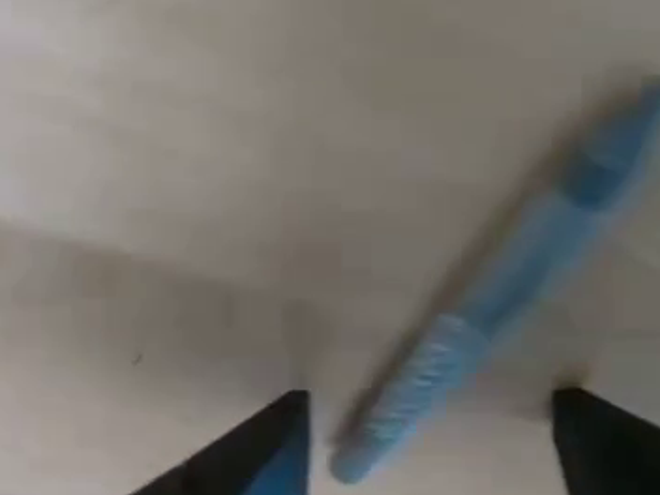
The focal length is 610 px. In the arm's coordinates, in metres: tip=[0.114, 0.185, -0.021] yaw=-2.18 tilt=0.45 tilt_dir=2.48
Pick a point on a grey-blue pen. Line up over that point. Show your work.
Grey-blue pen: at (492, 276)
Going straight down, the gripper lands at: (432, 410)
Gap right in the picture ≈ 0.007 m
Gap up in the picture ≈ 0.028 m
Picture right, in the arm's axes = (cos(yaw), sin(yaw)) = (cos(-2.18), sin(-2.18)) = (-0.572, -0.820)
Picture up, in the arm's axes = (-sin(yaw), cos(yaw)) = (0.820, -0.572)
Move = gap right × picture right + gap up × picture up = 0.007 × (-0.572, -0.820) + 0.028 × (0.820, -0.572) = (0.019, -0.022) m
Target = tip + move = (0.114, 0.185) + (0.019, -0.022) = (0.133, 0.163) m
Distance to move = √(0.019² + (-0.022)²) = 0.029 m
Lined up to begin with (within 0.02 m)? 0.029 ≥ 0.02, so no
